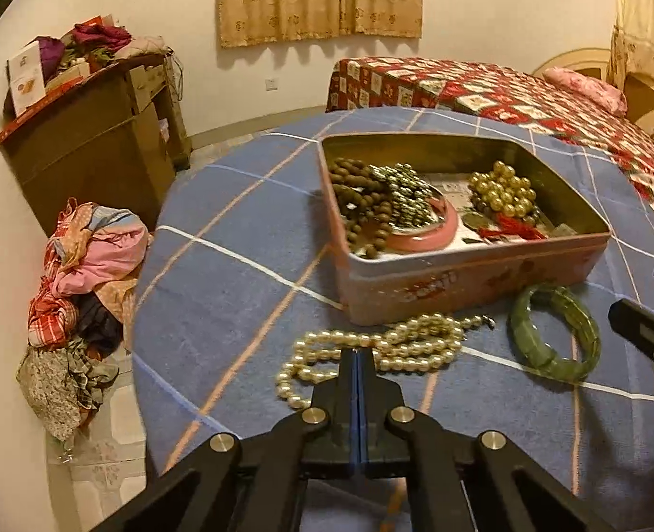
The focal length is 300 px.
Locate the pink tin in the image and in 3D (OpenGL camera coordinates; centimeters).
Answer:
[469, 280], at (7.2, -0.7, -13.8)

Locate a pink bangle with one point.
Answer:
(427, 238)

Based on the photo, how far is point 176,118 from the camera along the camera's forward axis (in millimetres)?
1487

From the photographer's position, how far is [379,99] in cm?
91.1

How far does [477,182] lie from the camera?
0.24 meters

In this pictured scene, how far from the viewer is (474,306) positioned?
0.15 metres

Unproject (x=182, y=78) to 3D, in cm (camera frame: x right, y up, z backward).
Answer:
(-101.1, 127.4, -152.8)

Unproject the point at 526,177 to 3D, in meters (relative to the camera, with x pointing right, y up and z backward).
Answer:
(0.190, 0.089, -0.229)

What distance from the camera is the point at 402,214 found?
0.18m

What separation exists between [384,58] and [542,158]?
3.531 feet

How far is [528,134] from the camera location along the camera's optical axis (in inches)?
13.84

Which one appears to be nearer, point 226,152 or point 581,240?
point 581,240

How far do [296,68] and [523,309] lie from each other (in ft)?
7.32

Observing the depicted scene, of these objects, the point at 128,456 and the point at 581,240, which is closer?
the point at 581,240

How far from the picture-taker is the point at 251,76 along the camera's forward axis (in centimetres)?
173.1

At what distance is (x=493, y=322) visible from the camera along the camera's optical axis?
0.15 m

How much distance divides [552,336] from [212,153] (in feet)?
6.87

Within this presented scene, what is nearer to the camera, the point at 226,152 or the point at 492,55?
the point at 226,152

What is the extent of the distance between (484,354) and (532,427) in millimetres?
49

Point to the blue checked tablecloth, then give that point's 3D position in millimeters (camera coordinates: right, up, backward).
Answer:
(234, 256), at (-61, 7, -188)
